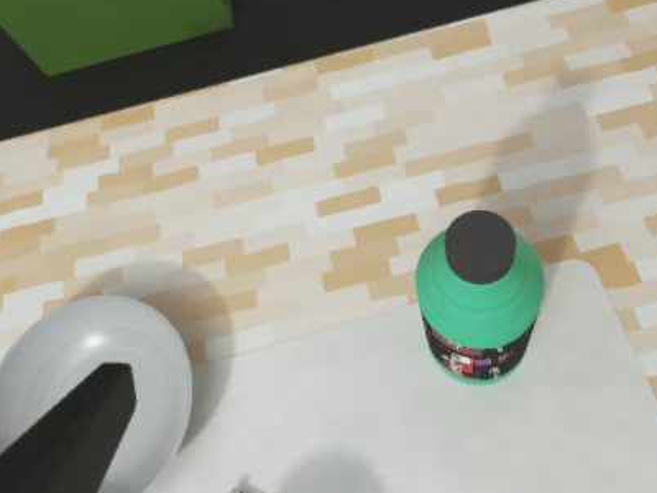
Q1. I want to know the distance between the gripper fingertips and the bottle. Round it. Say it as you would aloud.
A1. nineteen centimetres

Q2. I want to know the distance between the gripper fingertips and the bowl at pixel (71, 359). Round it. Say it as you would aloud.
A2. forty centimetres

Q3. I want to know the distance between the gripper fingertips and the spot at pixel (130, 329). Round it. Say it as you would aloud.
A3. thirty-seven centimetres

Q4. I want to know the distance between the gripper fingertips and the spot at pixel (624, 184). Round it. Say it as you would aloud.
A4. thirty-eight centimetres

